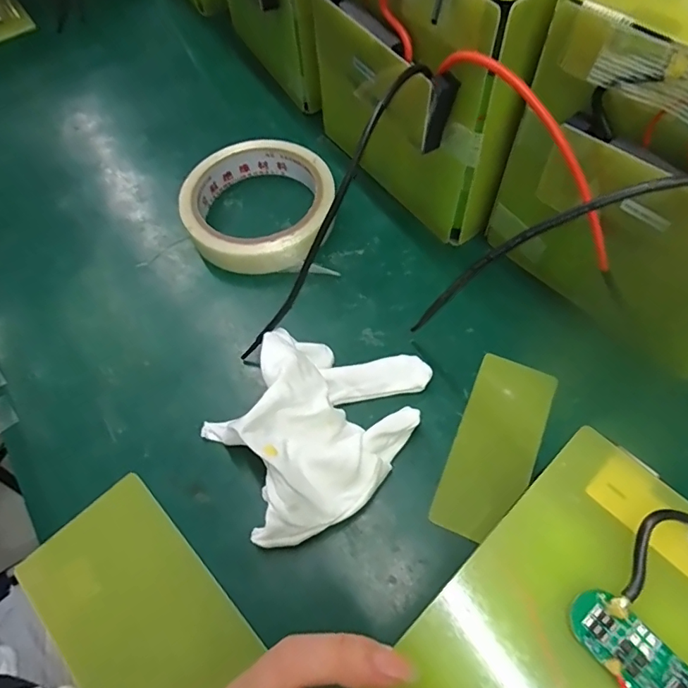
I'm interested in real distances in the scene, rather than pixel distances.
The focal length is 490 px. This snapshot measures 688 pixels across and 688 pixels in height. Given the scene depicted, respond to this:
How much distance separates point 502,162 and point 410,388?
132 mm

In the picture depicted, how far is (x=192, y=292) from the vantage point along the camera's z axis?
0.306 metres

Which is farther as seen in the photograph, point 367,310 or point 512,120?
point 367,310

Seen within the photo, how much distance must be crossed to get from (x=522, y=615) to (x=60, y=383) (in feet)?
0.849

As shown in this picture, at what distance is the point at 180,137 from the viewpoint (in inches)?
15.26

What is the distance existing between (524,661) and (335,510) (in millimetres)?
98

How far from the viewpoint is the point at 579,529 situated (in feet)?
0.525

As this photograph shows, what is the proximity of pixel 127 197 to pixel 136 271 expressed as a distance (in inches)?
2.63

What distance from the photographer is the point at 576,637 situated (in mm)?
145

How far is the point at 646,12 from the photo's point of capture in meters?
0.177

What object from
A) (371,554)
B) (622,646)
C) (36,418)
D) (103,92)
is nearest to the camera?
(622,646)

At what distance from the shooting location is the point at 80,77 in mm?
432

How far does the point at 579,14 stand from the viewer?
18.8 centimetres

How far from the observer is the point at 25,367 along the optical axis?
0.283 metres

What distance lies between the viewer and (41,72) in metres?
0.425

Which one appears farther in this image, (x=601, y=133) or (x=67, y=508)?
(x=67, y=508)

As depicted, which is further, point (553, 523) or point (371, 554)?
point (371, 554)

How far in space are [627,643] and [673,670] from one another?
1.3 cm

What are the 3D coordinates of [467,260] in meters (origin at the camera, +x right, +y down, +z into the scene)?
(0.079, -0.054, 0.314)

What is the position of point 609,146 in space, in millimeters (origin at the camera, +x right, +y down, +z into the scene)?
(110, -81, 201)

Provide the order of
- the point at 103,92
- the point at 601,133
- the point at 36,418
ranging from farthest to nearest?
the point at 103,92 → the point at 36,418 → the point at 601,133

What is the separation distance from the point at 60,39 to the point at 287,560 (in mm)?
517

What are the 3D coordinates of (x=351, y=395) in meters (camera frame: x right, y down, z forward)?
(0.004, 0.027, 0.261)
